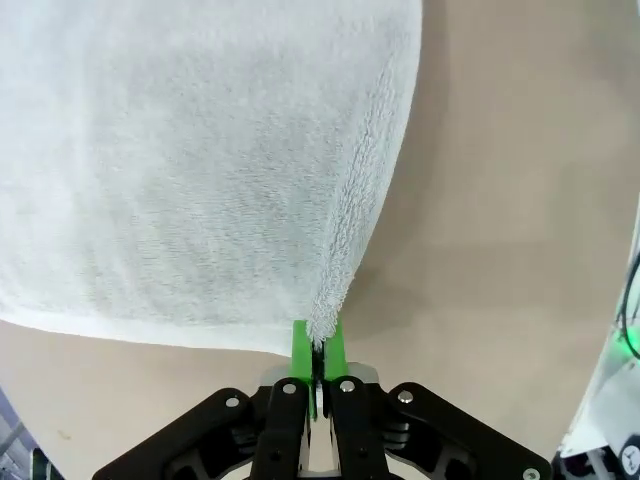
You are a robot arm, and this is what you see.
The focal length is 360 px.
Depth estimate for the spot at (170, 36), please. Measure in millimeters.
Around 147 millimeters.
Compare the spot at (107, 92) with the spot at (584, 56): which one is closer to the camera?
The spot at (584, 56).
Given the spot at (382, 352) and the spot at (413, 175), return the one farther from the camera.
The spot at (382, 352).
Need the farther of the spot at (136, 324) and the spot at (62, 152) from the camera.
The spot at (136, 324).
